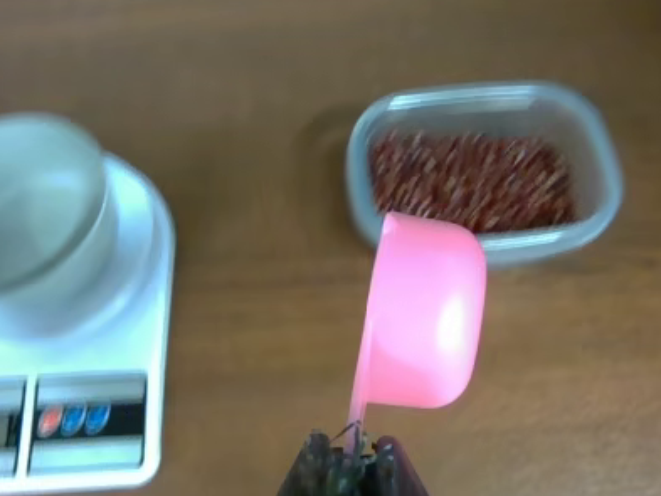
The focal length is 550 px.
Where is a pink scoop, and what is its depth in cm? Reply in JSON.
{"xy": [428, 279], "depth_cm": 10.9}
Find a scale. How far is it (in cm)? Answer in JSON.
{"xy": [32, 407], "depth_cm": 32.7}
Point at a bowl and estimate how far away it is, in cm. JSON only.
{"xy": [495, 110], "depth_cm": 37.0}
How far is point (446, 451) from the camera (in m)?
0.337
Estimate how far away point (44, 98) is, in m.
0.454
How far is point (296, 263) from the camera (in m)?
0.390
